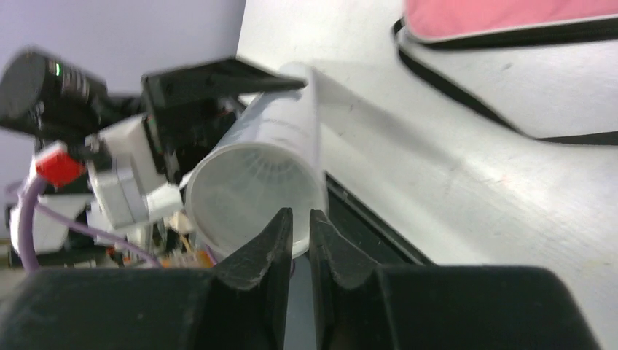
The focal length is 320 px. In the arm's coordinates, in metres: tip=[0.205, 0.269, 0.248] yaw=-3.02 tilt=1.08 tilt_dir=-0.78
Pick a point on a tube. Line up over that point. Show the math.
Tube: pixel (255, 171)
Spot straight below the gripper: (494, 175)
Error right in the image ~ -0.059 m
Error up in the image ~ 0.014 m
Image right, in the arm's axes = (cos(yaw), sin(yaw)) = (cos(-3.02), sin(-3.02)) = (-0.993, -0.121)
Image up, in the arm's axes = (-sin(yaw), cos(yaw)) = (0.121, -0.993)
Move = error right * image right + error up * image up = -0.059 * (-0.993, -0.121) + 0.014 * (0.121, -0.993) = (0.060, -0.007) m
Goal = tip + move = (0.205, 0.269) + (0.060, -0.007) = (0.265, 0.262) m
Distance to move = sqrt(0.060**2 + (-0.007)**2) = 0.060 m
Lined up already (within 0.02 m)? 0.060 >= 0.02, so no
